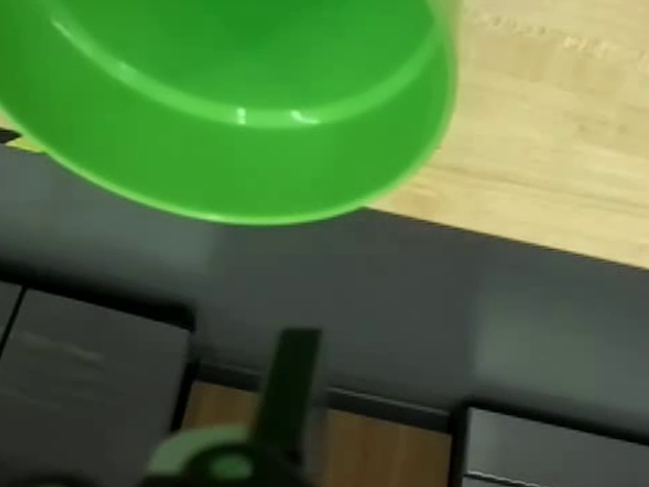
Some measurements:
Question: How do the surface at (x=63, y=230) and the surface at (x=253, y=391) compare, which is closer to the camera?
Answer: surface at (x=63, y=230)

Question: How do the surface at (x=512, y=177) and the surface at (x=86, y=378) compare, which is closer to the camera?
Answer: surface at (x=512, y=177)

Question: Tell me how far into the scene the surface at (x=470, y=339) sits, measured from the camera. Measure in cm.
Answer: 221

